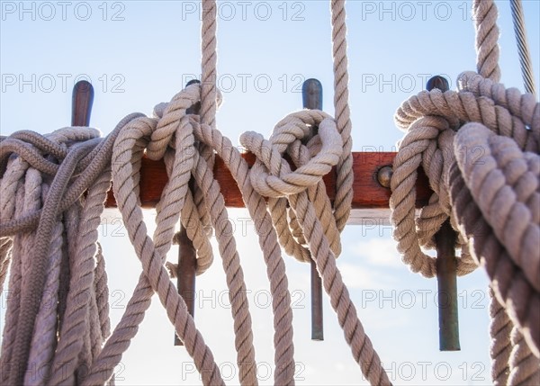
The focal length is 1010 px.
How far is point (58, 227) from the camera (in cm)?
149.7
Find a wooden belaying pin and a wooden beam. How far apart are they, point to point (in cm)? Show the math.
Wooden belaying pin: pixel (445, 267), depth ≈ 155.7 cm
Wooden beam: pixel (233, 195), depth ≈ 157.5 cm
Difference in the image plane ≈ 34.4 cm
Depth difference = 157.5 − 155.7 = 1.8 cm
Straight-line distance = √(difference in the image plane² + depth difference²) = √(34.4² + 1.8²) = 34.4 cm
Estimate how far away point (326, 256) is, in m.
1.472
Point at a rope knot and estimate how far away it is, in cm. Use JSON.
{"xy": [285, 142], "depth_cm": 152.9}
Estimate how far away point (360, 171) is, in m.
1.568
